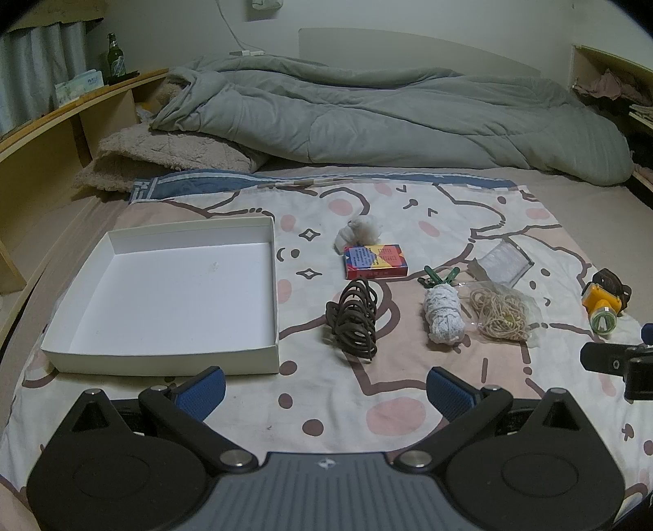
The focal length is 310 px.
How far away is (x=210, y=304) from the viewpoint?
0.408m

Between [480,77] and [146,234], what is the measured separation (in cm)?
128.0

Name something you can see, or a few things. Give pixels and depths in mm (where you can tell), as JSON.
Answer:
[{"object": "grey duvet", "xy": [367, 110], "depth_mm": 755}, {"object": "grey packet", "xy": [502, 263], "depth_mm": 440}, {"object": "green bottle", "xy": [114, 56]}, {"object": "dark brown coil", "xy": [355, 319], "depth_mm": 345}, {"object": "wooden shelf", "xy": [61, 119]}, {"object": "white fluffy ball", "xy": [361, 233], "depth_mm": 477}]

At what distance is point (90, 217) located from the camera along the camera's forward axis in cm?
59.5

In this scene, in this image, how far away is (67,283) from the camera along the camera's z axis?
0.438 m

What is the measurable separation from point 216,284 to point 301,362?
190mm

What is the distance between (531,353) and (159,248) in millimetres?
618

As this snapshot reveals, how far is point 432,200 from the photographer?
1.919 feet

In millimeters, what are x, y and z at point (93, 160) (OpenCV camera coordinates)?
(-661, -393, 612)

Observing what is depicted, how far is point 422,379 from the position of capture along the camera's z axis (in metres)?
0.323

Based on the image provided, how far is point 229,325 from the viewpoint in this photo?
38.3cm

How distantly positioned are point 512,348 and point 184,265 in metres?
0.509

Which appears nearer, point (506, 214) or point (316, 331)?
point (316, 331)

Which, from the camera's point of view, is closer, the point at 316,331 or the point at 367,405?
the point at 367,405

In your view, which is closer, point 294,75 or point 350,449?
point 350,449

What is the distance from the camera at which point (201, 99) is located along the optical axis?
1.895ft

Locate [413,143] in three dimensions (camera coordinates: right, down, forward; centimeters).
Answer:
(23.8, -42.5, 73.4)

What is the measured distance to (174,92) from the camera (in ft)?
1.916
